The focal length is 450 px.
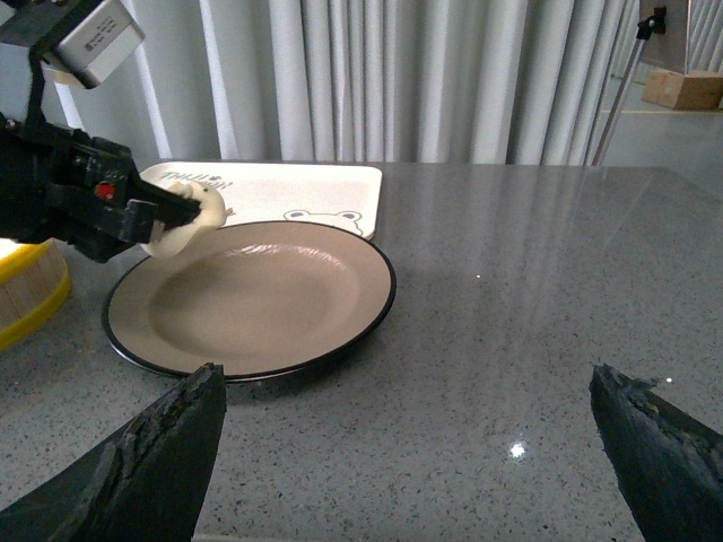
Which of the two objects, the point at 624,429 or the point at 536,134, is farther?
the point at 536,134

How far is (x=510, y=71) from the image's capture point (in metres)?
0.706

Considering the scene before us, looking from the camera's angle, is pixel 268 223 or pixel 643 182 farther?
pixel 643 182

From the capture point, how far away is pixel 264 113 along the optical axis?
2.559 ft

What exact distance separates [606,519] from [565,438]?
5.3 cm

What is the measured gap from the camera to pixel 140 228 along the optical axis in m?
0.282

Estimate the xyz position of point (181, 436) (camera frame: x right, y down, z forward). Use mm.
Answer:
(-32, 28, 79)

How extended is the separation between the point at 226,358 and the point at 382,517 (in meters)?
0.149

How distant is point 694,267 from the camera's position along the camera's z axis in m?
0.467

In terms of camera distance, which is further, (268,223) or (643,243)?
(643,243)

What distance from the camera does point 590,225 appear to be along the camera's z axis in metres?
0.559

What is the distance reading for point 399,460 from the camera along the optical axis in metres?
0.270

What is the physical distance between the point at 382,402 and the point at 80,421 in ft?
0.664

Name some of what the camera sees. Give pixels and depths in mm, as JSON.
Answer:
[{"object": "tray", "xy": [281, 180], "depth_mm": 697}, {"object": "bun", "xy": [211, 207], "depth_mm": 352}]

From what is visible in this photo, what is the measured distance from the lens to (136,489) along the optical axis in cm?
6.7

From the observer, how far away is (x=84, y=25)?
23.2 cm

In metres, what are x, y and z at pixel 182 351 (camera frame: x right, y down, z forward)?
(-0.123, 0.051, 0.306)

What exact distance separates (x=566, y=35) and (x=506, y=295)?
494 mm
